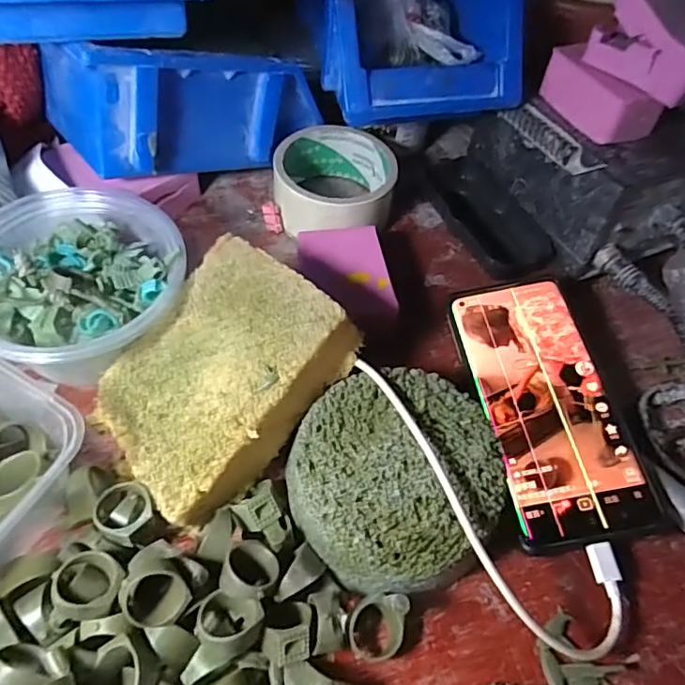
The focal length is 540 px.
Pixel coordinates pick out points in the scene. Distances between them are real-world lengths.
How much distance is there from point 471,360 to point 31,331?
0.24 meters

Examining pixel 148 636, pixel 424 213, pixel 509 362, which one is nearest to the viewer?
pixel 148 636

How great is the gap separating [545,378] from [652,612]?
0.13m

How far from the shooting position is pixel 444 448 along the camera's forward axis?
0.863 ft

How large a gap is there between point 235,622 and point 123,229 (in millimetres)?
226

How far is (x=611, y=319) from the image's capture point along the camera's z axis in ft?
1.25

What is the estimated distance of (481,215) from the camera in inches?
16.47

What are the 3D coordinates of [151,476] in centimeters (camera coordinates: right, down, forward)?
(-8.9, 6.3, 25.5)

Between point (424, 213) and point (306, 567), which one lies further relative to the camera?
point (424, 213)

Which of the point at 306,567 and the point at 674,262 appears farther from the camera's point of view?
the point at 674,262

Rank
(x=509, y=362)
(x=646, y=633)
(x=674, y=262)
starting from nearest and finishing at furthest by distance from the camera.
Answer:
(x=646, y=633) < (x=509, y=362) < (x=674, y=262)

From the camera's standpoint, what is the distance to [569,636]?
0.26 m

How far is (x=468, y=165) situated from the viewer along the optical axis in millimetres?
432

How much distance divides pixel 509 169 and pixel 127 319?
0.939 ft

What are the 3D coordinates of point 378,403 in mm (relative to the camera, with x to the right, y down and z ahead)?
(18, 31, 277)

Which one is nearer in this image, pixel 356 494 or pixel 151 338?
pixel 356 494

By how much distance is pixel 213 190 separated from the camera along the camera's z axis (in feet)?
1.39

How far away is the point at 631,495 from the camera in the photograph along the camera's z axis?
28.1cm

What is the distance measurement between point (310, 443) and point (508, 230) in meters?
0.24

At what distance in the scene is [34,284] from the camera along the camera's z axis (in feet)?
0.89

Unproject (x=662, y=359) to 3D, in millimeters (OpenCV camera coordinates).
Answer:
(211, 11, 360)

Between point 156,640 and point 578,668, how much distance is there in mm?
189

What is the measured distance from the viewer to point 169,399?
0.27m
